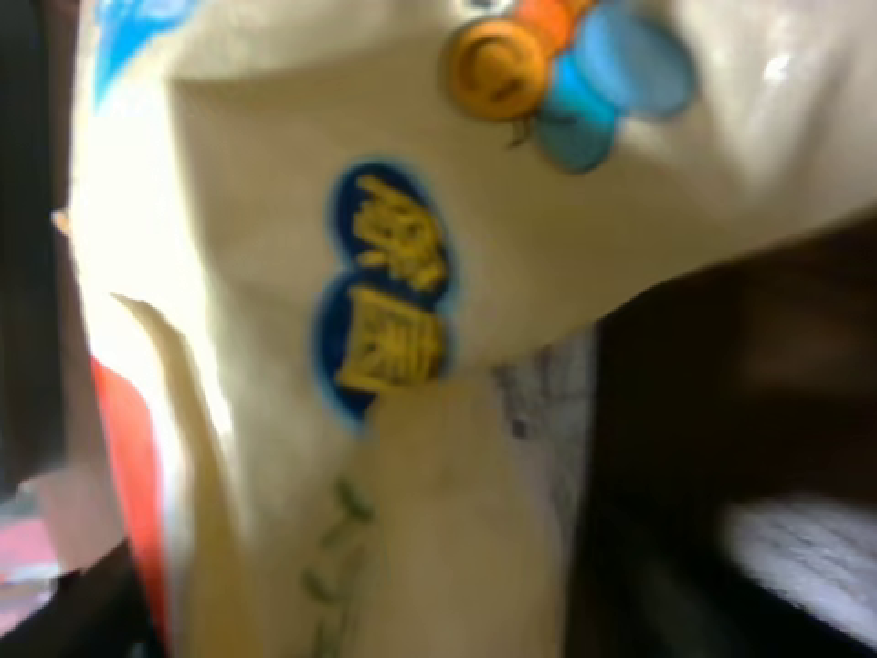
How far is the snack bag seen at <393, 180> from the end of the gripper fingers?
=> 57 mm
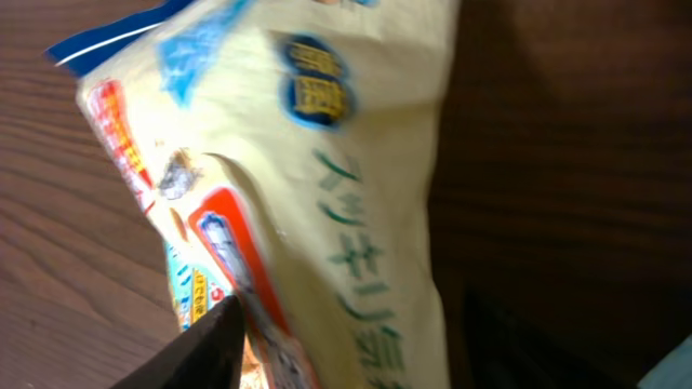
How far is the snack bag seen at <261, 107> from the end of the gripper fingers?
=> 59 mm
